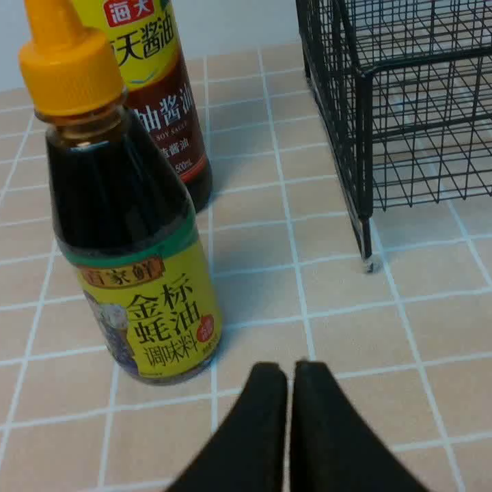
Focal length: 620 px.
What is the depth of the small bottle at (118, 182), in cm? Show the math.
Real span ≈ 4.6 cm
Edges: (52, 215), (166, 160)
Span in the image = √((166 − 52)² + (215 − 160)²) = 127 px
Distance from the camera = focal length × real span ÷ span in the image = 620 × 4.6 ÷ 127 = 22.5 cm
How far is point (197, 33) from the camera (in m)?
0.533
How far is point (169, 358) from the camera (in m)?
0.267
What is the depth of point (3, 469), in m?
0.258
